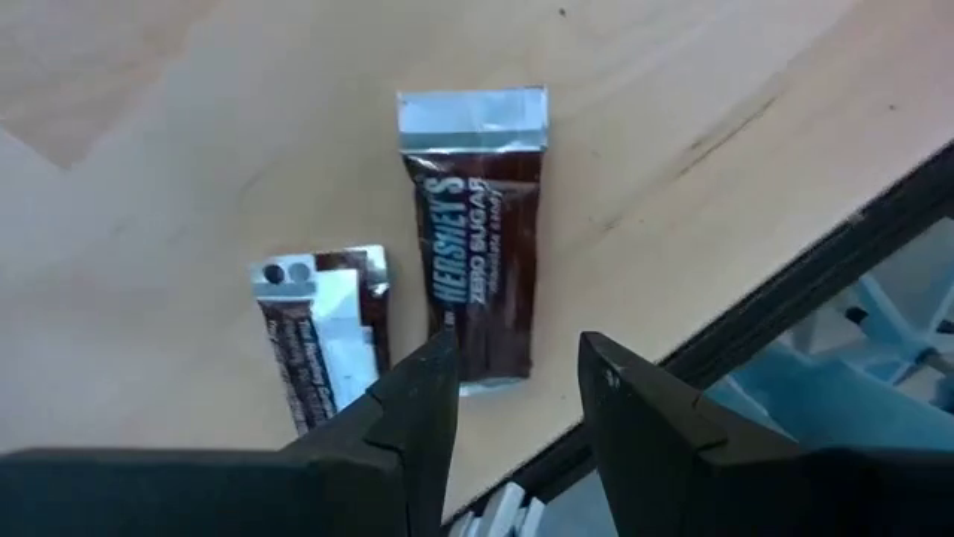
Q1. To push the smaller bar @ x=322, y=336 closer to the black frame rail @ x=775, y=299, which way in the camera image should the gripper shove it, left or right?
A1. right

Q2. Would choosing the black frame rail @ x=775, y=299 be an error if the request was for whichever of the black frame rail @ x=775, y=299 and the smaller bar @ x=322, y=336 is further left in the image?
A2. yes

